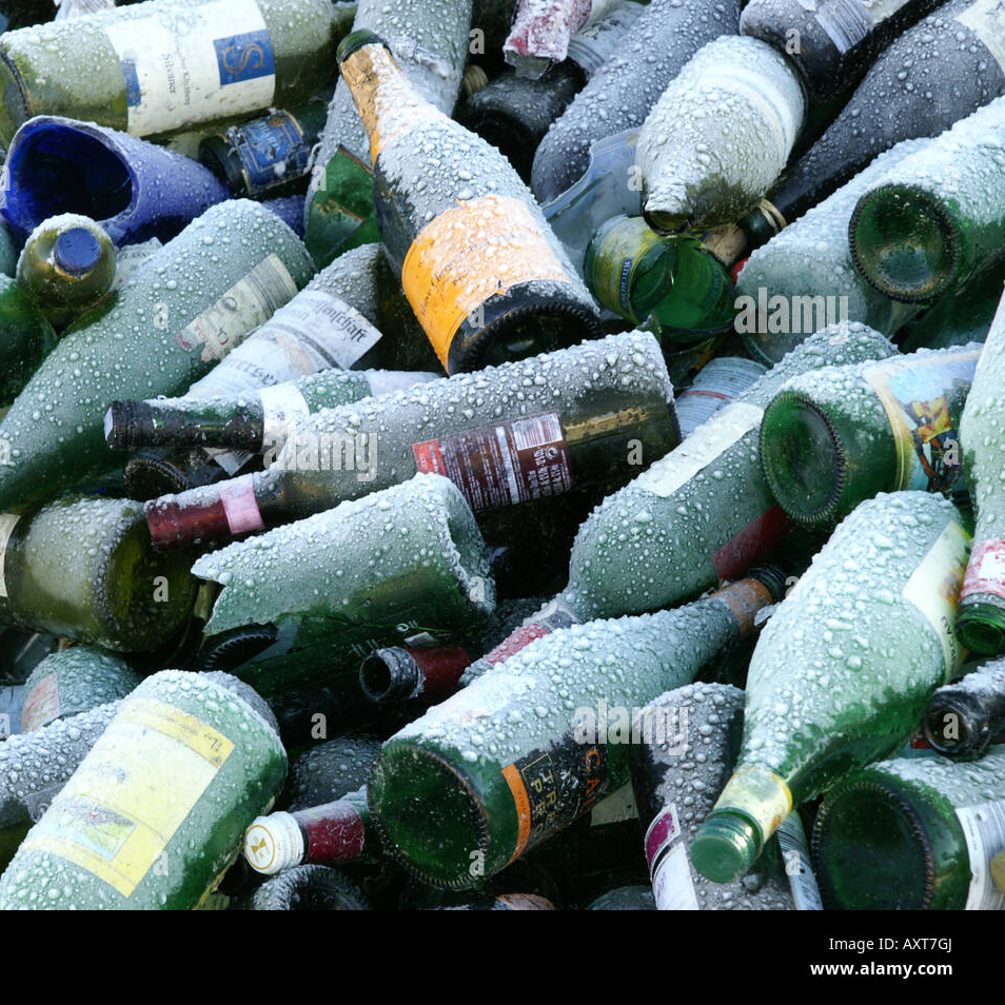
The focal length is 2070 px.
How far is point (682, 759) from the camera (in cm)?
94.5
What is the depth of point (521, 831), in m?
0.955
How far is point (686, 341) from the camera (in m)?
1.217
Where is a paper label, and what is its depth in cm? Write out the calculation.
Position in the image: (132, 793)
Endpoints: (72, 862), (197, 720)
Span in pixels = sqrt((197 - 72)^2 + (862 - 720)^2) = 189 px
Physical span: about 8.8 cm
Depth = focal length * physical span / span in pixels = 2070 * 8.8 / 189 = 96.4 cm
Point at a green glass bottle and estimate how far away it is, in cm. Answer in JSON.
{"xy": [116, 365], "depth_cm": 119.2}
